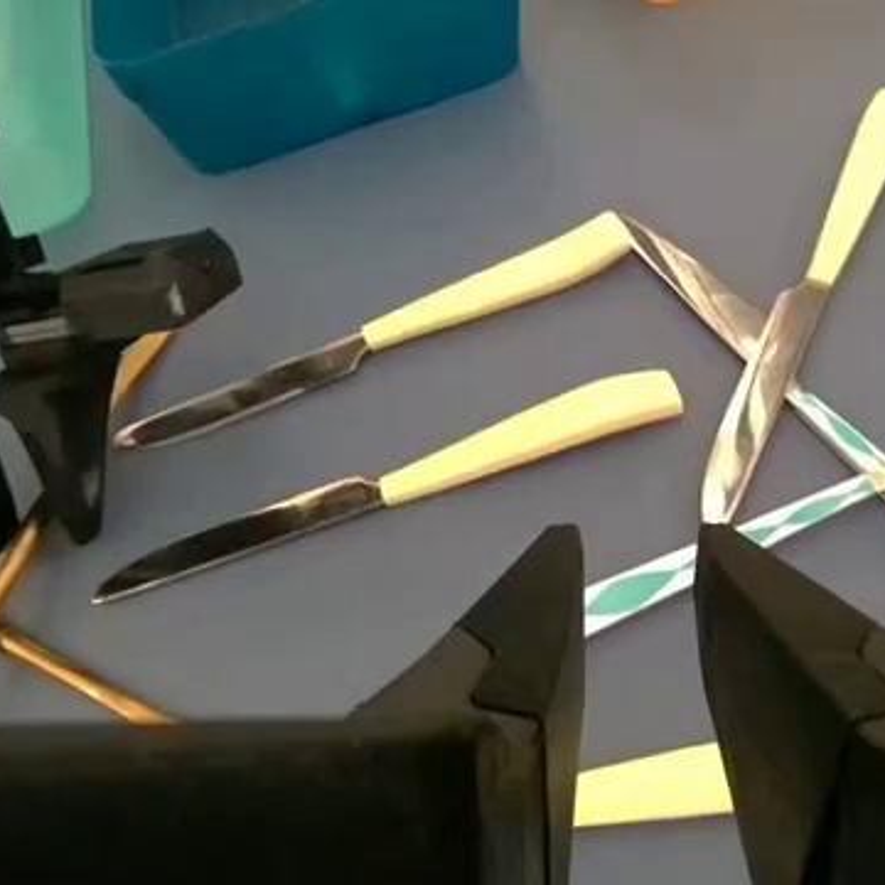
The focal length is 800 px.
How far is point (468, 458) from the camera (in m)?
0.280
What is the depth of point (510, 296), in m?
0.313
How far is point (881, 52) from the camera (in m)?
0.362
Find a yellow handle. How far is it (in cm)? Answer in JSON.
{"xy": [618, 404], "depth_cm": 27.9}
